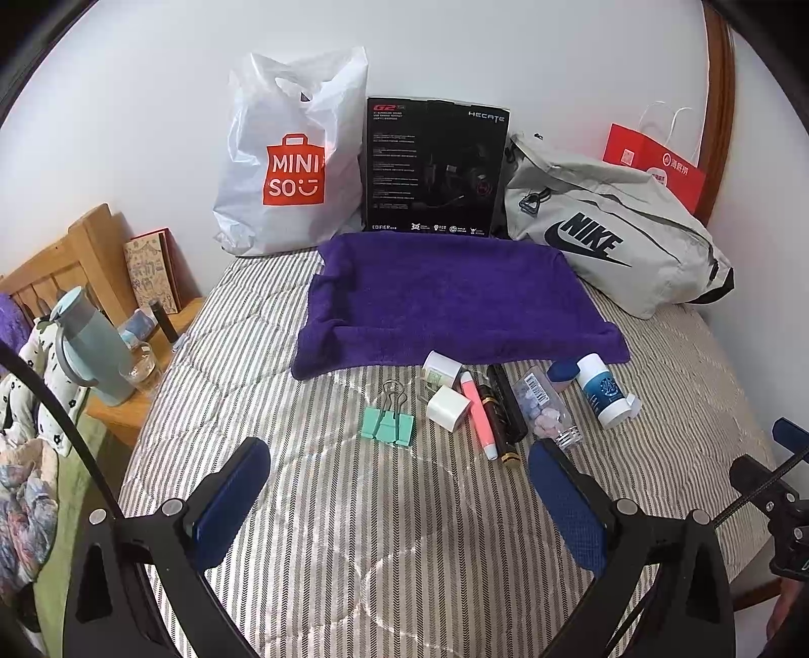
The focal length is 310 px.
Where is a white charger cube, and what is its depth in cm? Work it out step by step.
Position in the image: (447, 406)
Endpoints: (430, 398), (463, 417)
Span in pixels = sqrt((463 - 430)^2 + (417 - 398)^2) = 38 px
True span: about 3.2 cm
Depth = focal length * true span / span in pixels = 310 * 3.2 / 38 = 26.1 cm
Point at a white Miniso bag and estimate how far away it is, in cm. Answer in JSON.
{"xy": [288, 157], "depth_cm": 32.7}
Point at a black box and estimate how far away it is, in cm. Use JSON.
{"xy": [435, 167], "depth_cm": 40.6}
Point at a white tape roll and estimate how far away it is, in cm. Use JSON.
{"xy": [441, 367], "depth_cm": 27.6}
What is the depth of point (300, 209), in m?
0.38
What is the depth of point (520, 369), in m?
0.31
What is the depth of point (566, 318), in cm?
36.1
